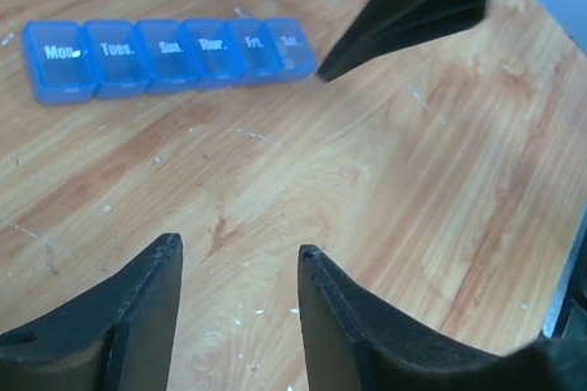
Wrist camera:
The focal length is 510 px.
Tell me the width of the blue pill organizer located at (111, 58) in the real world. I need it in millimetres.
40

Straight-line distance, the pill box located at (54, 49) to the blue pill organizer located at (111, 58)? I need it in millimetres.
27

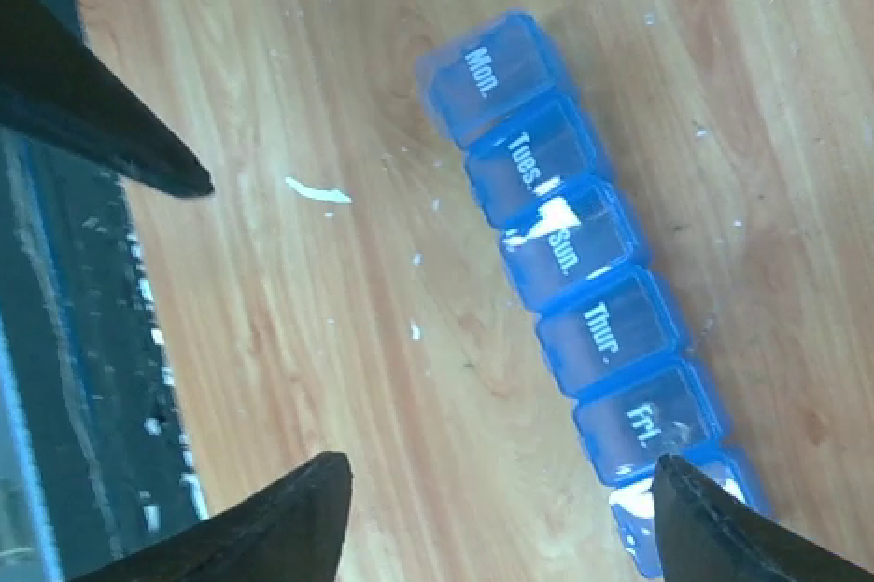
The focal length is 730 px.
Straight-line distance, the pill box located at (542, 150) to the blue pill organizer located at (495, 86)? I need it in millimetres.
23

